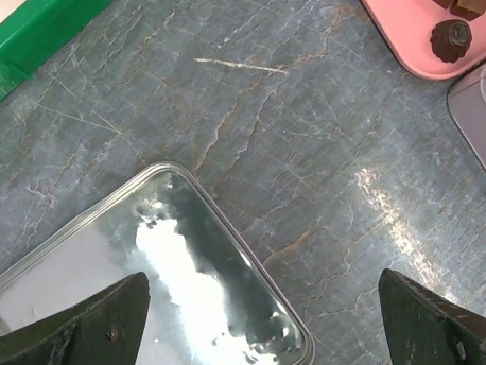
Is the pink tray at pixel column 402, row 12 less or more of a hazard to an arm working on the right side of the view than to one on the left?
more

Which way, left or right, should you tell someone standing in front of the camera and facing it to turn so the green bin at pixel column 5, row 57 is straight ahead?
right

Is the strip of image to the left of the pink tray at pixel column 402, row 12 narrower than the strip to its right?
no

